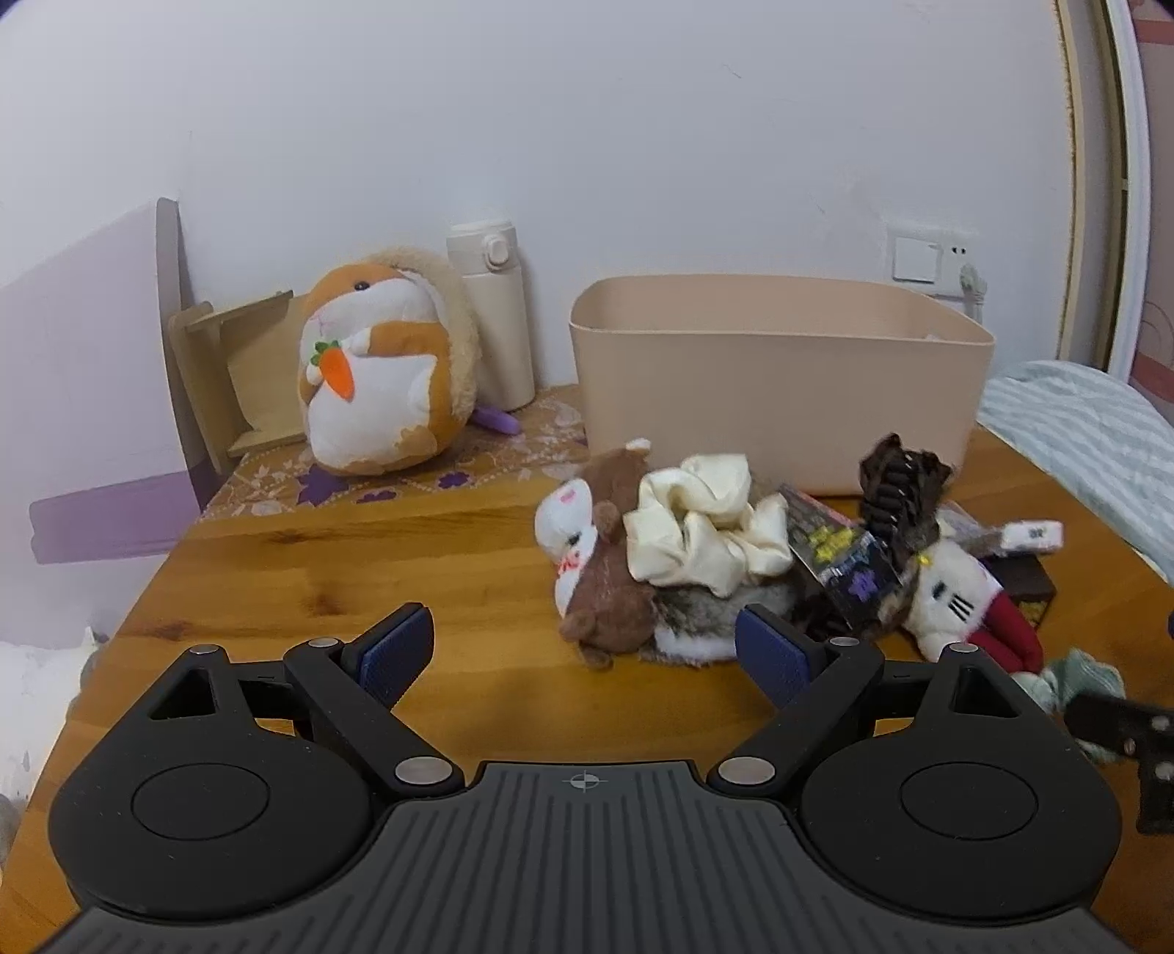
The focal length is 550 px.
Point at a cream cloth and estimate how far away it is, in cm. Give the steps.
Location: (695, 528)
Opposite edges: (695, 455), (715, 595)
Apparent size = sqrt((715 - 695)^2 + (595 - 455)^2) = 141 px
True size ≈ 6.2 cm
Depth = focal length * true size / apparent size = 550 * 6.2 / 141 = 24.2 cm
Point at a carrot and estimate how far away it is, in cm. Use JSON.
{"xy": [332, 362], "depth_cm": 36.9}
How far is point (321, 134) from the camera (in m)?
0.42
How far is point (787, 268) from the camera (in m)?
0.55
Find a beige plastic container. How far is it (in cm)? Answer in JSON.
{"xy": [789, 372], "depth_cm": 29.8}
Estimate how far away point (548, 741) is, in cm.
21.8
